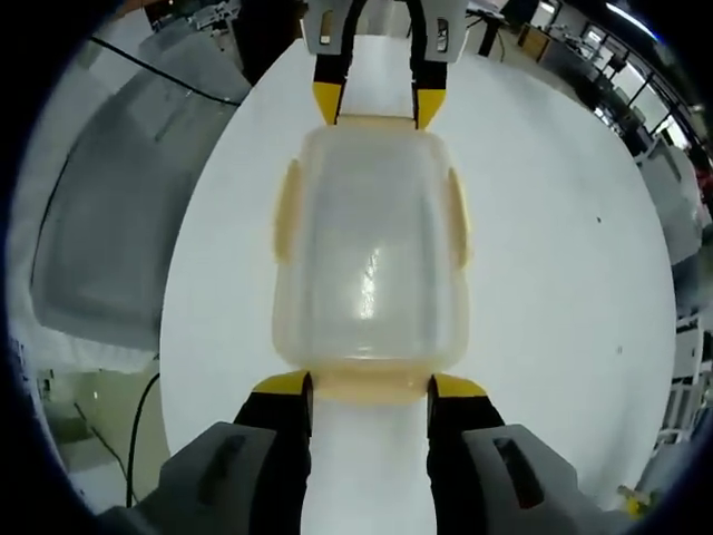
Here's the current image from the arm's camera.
[request] What depth does the camera see the spot at [345, 108] at in cm? Round it.
[reply] 26
[request] Give an estimate of the distance between the spot at [504, 171] and the spot at [345, 108]. Give it in cm. Round it.
[reply] 22
[request] Would you say the spot at [332, 268] lies more than 25 cm from where the camera is?
[reply] No.
